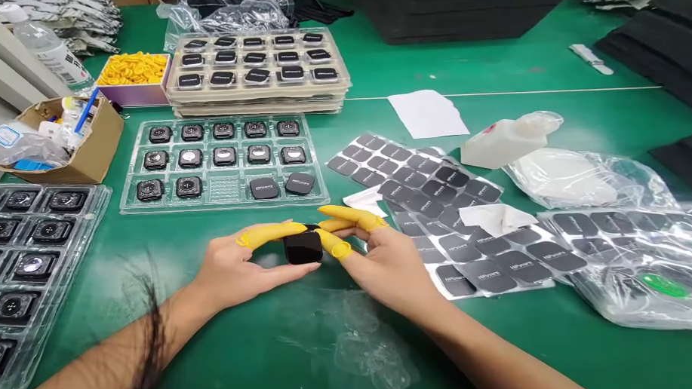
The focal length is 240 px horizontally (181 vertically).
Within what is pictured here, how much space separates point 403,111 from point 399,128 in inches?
1.95

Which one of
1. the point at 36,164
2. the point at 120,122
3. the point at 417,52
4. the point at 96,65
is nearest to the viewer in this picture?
the point at 36,164

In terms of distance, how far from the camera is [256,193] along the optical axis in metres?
0.33

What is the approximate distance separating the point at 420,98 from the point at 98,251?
24.83 inches

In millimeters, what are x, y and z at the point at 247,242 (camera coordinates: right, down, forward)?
(-88, 60, 208)

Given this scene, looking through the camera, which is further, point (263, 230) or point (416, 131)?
point (416, 131)

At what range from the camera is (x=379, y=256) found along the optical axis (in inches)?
10.00

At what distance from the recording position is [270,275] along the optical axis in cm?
22.9

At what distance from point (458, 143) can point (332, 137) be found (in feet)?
0.69

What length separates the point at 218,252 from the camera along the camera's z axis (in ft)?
0.66

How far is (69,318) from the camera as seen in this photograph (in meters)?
0.19

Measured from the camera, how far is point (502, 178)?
0.48 metres

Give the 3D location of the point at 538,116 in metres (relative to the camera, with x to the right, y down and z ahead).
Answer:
(0.219, -0.127, 0.399)

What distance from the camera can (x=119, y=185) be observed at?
0.874ft

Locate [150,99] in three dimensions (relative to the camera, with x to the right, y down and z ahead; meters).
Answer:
(-0.369, -0.251, 0.367)

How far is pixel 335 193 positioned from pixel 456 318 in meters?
0.21

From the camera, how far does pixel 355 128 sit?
46.4 cm

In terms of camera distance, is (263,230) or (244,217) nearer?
(263,230)

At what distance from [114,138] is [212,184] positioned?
8.56 inches

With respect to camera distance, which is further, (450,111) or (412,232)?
(450,111)

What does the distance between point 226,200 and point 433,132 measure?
0.39 m

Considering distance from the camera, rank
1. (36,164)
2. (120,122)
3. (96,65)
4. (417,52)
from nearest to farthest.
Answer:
(36,164), (120,122), (96,65), (417,52)

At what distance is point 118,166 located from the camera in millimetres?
281
